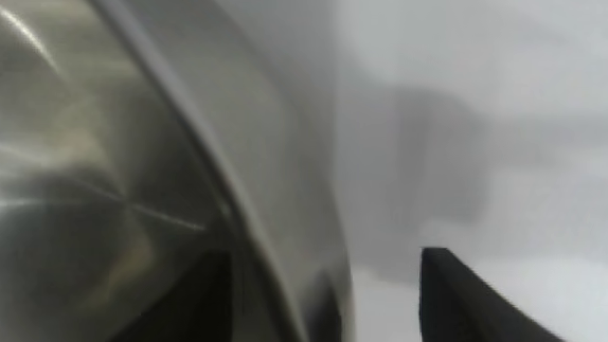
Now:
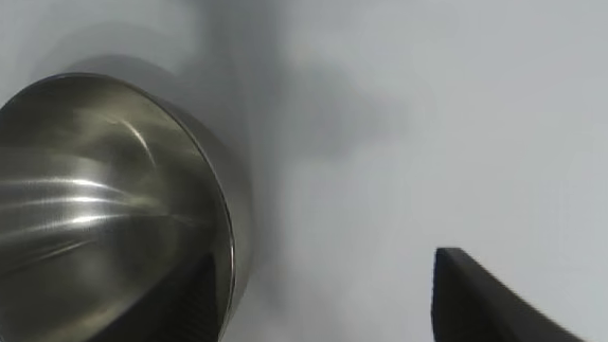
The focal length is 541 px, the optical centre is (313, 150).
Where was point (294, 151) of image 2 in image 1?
[519, 119]
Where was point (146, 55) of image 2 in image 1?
out of view
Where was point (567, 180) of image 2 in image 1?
out of view
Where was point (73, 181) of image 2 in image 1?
out of view
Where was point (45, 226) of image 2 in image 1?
out of view
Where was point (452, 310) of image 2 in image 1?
on the gripper
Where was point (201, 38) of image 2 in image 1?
out of view
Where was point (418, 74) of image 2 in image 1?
out of view
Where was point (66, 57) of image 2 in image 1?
out of view
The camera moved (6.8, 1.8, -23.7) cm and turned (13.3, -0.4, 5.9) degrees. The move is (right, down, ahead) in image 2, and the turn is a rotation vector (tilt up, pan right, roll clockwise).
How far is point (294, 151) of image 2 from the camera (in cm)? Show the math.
Match in image 1: (519, 119)
Lens distortion: small
With the camera's turn undone = (519, 119) rotated by (-13.3, 0.4, -5.9) degrees = (527, 224)
Disparity in x = 527 − 294 = 233 px
Pixels from centre = 527 − 313 = 214 px
Depth = (focal length × move right − pixels from centre × move ahead) / disparity = (541 × 6.8 − 214 × (-23.7)) / 233 = (3678.8 − (-5071.8)) / 233 = 8750.6 / 233 = 37.6 cm
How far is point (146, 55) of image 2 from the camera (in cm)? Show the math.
Match in image 1: out of view, so can't triangulate
Depth by eye ≈ 41.1 cm
